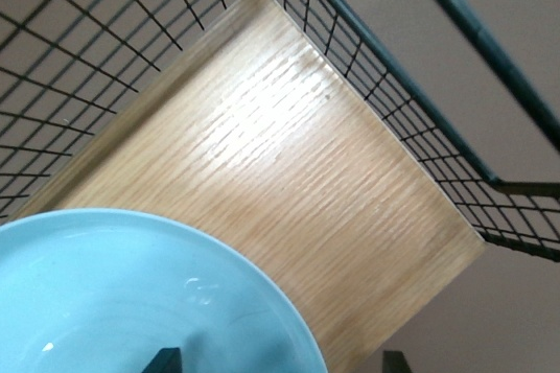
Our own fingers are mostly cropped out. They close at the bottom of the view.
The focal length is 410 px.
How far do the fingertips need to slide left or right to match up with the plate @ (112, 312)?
left 0.073 m
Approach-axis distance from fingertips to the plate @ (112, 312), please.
0.009 m
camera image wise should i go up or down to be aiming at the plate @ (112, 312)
up
